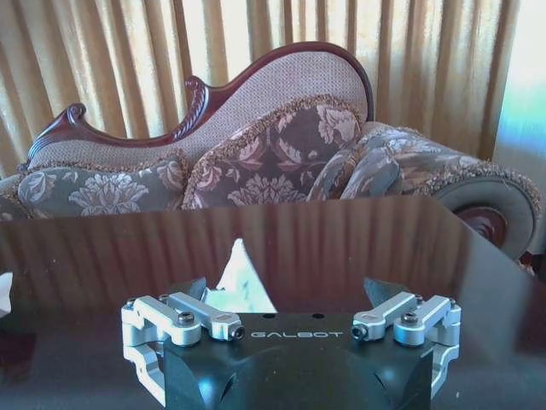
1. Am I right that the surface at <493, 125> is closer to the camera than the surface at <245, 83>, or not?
No.
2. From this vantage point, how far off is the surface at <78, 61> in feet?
It's about 6.3 feet away.
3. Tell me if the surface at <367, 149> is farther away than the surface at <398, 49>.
No.
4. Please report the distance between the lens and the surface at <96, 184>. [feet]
I'd estimate 4.5 feet.
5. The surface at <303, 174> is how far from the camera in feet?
Around 4.3 feet.
